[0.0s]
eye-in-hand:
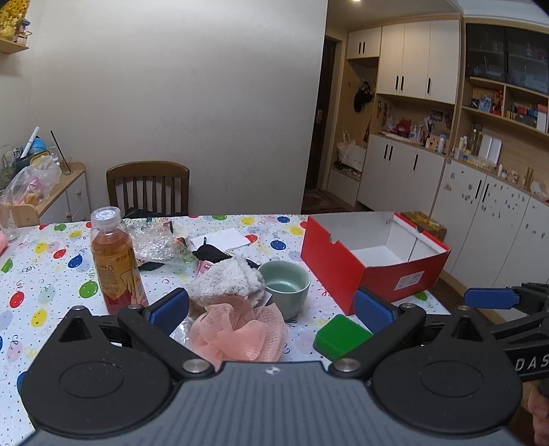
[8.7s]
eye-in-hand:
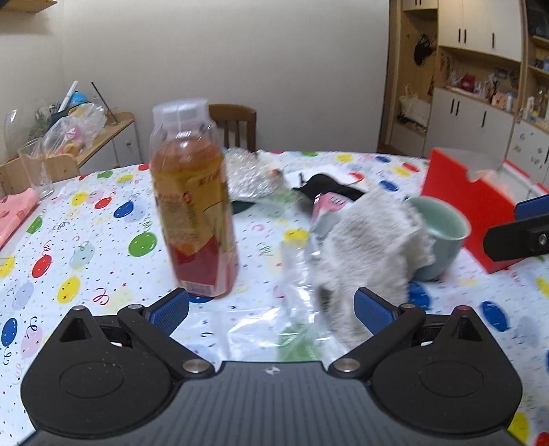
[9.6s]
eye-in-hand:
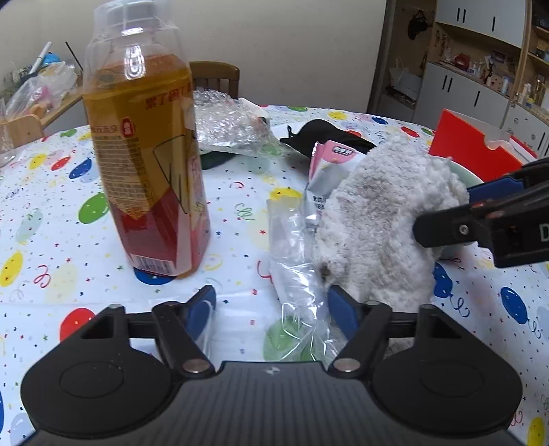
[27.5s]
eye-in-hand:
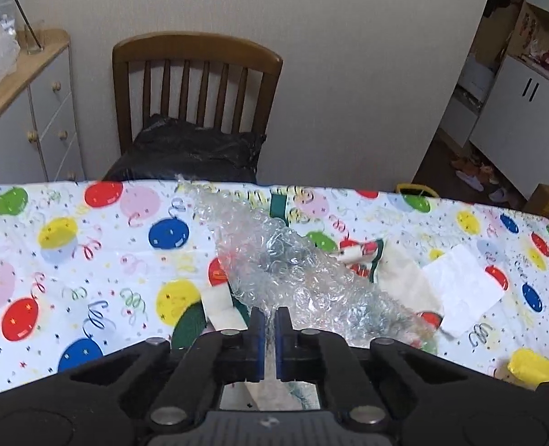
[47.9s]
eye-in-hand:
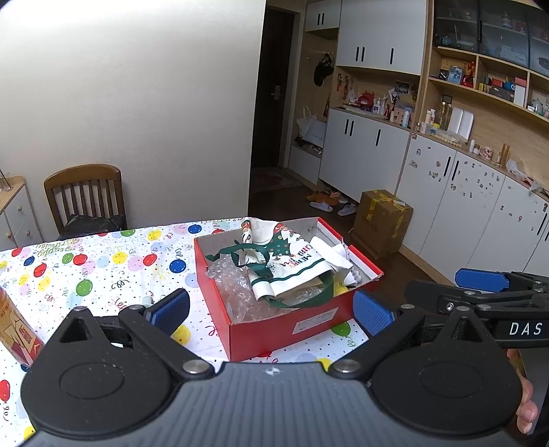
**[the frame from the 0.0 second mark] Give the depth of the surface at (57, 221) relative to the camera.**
about 71.1 cm

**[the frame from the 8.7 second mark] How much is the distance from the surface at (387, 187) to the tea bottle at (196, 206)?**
about 40.6 cm

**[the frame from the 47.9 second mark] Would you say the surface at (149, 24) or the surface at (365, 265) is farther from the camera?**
the surface at (149, 24)

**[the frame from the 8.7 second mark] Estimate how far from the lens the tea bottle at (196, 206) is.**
about 19.6 cm

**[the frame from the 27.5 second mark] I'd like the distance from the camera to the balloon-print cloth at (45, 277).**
about 24.5 cm

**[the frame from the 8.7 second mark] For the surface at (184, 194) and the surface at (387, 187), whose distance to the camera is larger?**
the surface at (387, 187)

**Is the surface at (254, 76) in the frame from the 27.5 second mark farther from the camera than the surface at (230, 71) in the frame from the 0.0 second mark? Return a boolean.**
false

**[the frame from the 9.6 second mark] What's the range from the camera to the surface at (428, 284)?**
about 13.3 cm

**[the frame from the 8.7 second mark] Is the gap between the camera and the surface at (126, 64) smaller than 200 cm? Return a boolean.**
true

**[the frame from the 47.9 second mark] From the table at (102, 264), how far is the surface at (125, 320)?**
about 55.1 cm

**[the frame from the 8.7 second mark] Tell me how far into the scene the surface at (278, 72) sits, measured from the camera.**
about 104.6 cm

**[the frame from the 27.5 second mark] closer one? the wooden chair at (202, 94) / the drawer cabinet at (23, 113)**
the drawer cabinet

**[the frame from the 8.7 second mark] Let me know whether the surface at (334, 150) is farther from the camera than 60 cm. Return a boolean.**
true

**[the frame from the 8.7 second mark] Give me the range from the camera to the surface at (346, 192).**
about 30.1 cm

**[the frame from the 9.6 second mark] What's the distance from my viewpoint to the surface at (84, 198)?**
about 24.9 cm

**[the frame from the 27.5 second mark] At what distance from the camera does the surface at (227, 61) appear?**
about 82.9 cm

